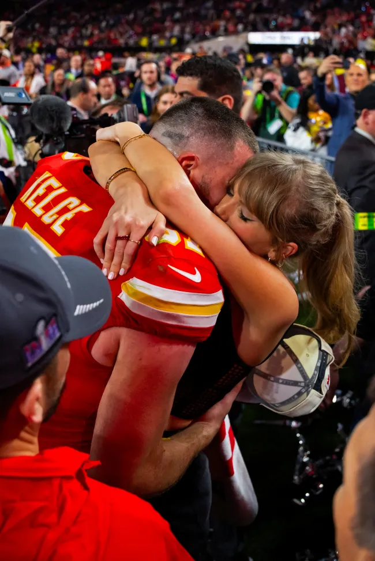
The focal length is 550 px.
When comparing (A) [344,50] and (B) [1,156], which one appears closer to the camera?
(B) [1,156]

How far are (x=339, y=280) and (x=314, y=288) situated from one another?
0.28 feet

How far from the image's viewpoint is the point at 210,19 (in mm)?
24516

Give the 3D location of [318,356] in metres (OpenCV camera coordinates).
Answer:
(0.41, 0.24, 1.72)

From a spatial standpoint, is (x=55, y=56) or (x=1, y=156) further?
(x=55, y=56)

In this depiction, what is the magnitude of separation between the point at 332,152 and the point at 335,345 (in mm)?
3346

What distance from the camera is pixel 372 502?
640mm

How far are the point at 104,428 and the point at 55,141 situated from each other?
6.44 feet

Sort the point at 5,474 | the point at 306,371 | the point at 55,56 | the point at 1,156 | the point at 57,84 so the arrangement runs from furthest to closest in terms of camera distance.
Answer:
the point at 55,56
the point at 57,84
the point at 1,156
the point at 306,371
the point at 5,474

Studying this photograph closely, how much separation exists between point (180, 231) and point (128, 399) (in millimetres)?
408

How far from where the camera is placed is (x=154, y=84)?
21.7 feet

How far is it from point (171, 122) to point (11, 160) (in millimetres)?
2515

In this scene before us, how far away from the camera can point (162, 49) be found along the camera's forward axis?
21406 millimetres

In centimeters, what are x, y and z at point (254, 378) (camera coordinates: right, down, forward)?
(21, 31, 175)

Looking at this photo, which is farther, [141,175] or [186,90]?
[186,90]

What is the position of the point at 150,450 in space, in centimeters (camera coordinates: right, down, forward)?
(-8, 38, 122)

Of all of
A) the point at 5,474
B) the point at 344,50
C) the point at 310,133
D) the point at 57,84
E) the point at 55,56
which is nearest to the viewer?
the point at 5,474

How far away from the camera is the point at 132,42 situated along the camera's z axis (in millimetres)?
23594

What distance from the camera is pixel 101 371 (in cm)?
129

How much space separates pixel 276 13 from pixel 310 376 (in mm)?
24422

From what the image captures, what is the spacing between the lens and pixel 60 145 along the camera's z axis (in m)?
2.83

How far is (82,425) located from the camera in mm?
1418

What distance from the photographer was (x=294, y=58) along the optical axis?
12805mm
